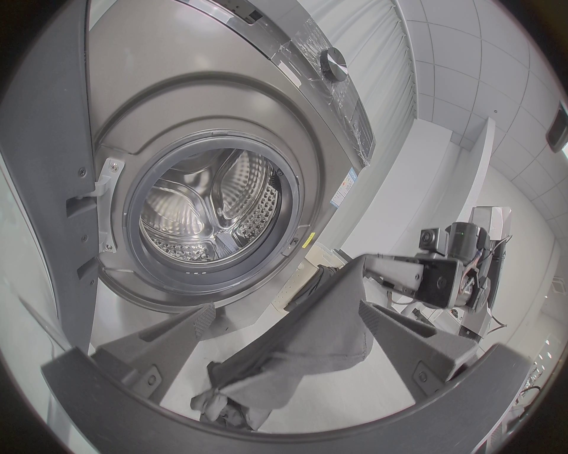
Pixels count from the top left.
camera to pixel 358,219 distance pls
234.1 cm
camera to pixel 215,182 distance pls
45.8 cm
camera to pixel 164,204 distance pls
40.3 cm
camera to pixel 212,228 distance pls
55.1 cm
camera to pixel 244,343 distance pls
49.9 cm
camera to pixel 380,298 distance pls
164.9 cm
